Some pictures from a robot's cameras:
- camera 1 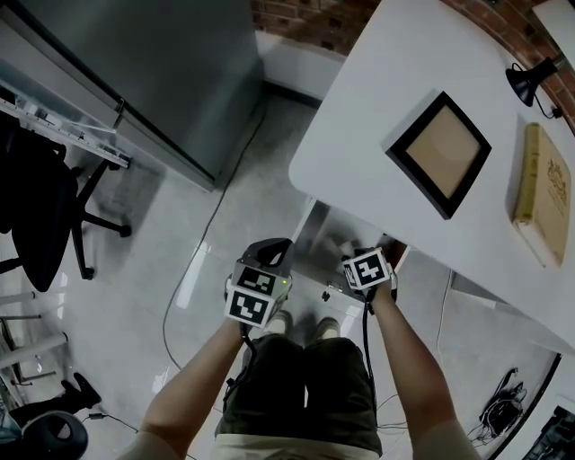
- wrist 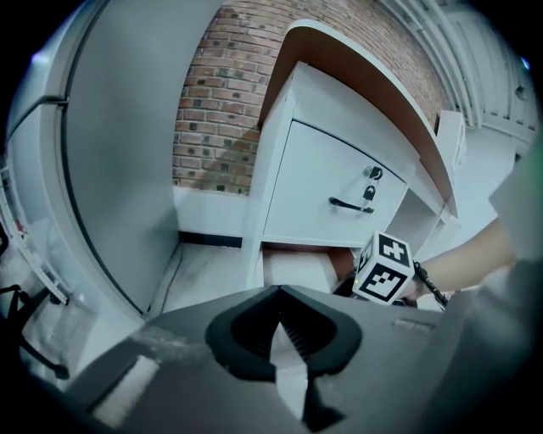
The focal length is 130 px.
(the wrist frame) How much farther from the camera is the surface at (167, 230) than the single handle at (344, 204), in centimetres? Around 33.6 cm.
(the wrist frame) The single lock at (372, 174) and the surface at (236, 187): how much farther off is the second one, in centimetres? Around 49.9 cm.
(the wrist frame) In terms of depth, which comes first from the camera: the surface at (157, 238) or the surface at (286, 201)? The surface at (286, 201).
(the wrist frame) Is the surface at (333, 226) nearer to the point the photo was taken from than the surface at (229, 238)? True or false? True.
